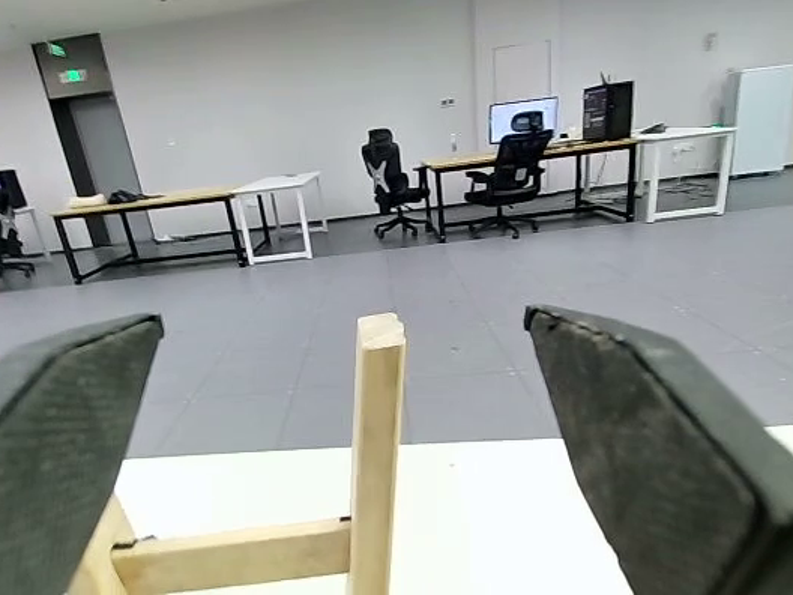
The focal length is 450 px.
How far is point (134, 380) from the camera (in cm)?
8.7
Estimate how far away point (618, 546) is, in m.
0.068
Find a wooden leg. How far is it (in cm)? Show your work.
Pixel: (380, 368)
Edge pixels: (353, 453), (395, 455)
Size in the image = sqrt((395 - 353)**2 + (455 - 453)**2) = 42 px
Physical size ~ 1.5 cm
Depth = focal length * physical size / size in the image = 450 * 1.5 / 42 = 16.1 cm
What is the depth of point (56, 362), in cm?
6.7
